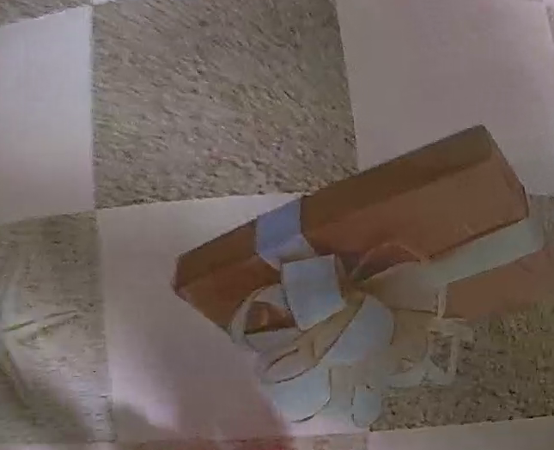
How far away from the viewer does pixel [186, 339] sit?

129 millimeters

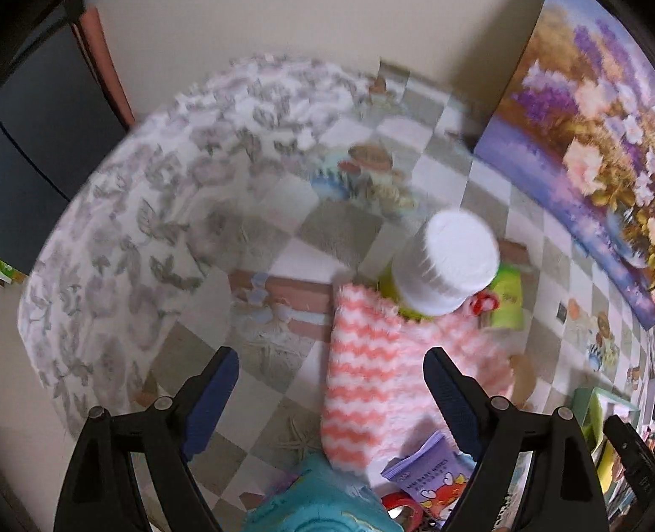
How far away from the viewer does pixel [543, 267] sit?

243 millimeters

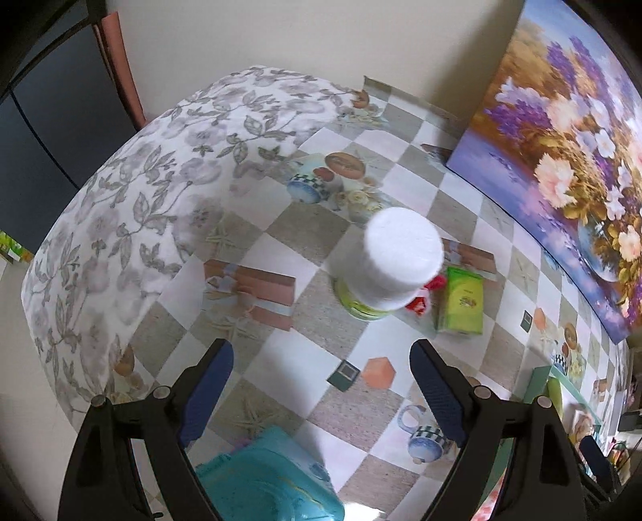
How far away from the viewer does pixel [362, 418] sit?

188 millimeters

